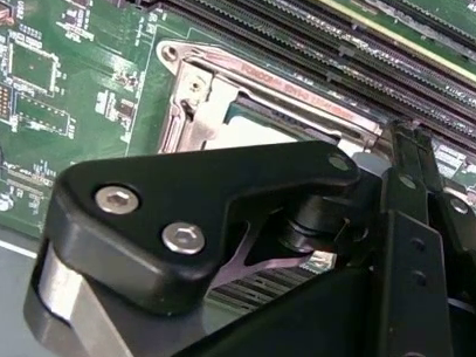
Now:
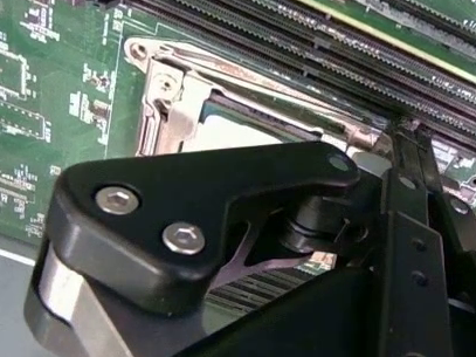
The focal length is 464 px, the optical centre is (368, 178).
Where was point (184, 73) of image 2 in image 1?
[212, 75]
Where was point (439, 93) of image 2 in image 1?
[452, 101]
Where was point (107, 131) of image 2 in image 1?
[130, 129]
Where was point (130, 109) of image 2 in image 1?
[155, 108]
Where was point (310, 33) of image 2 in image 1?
[336, 41]
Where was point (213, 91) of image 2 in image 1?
[239, 94]
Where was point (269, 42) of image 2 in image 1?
[295, 49]
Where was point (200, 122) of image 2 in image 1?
[225, 123]
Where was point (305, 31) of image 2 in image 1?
[331, 39]
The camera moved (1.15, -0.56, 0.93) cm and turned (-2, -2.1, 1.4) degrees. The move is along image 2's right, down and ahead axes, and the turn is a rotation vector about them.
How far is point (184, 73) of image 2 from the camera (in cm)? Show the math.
Same point in image 1: (212, 75)
Lens distortion: small
With the camera's turn undone = (212, 75) rotated by (2, 2.1, -1.4) degrees = (227, 63)
Shift in x = 227 − 184 = 43 px
Pixels from centre = 227 − 368 = -141 px
Depth = (focal length × move right − pixels from centre × move ahead) ÷ shift = (464 × 1.15 − (-141) × 0.93) ÷ 43 = (533.6 − (-131.13)) ÷ 43 = 664.73 ÷ 43 = 15.5 cm
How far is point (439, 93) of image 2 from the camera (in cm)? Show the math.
Same point in image 1: (452, 101)
Lens distortion: small
With the camera's turn undone = (452, 101) rotated by (2, 2.1, -1.4) degrees = (468, 81)
Shift in x = 468 − 439 = 29 px
Pixels from centre = 468 − 368 = 100 px
Depth = (focal length × move right − pixels from centre × move ahead) ÷ shift = (464 × 1.15 − 100 × 0.93) ÷ 29 = (533.6 − 93) ÷ 29 = 440.6 ÷ 29 = 15.2 cm
